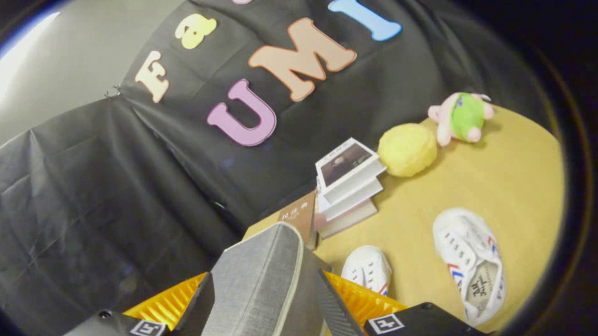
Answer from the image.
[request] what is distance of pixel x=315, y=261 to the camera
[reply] The camera is separated from pixel x=315, y=261 by 342 mm.
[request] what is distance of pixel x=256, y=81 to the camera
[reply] The camera is separated from pixel x=256, y=81 by 865 mm.
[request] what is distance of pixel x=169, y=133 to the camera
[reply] The camera is separated from pixel x=169, y=133 by 1039 mm.
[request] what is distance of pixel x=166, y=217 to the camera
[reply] The camera is separated from pixel x=166, y=217 by 805 mm.
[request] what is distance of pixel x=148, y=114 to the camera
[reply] The camera is separated from pixel x=148, y=114 by 1012 mm.
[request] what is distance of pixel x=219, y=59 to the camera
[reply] The camera is separated from pixel x=219, y=59 by 835 mm.
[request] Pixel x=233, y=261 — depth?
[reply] The estimated depth of pixel x=233, y=261 from the camera is 348 mm.
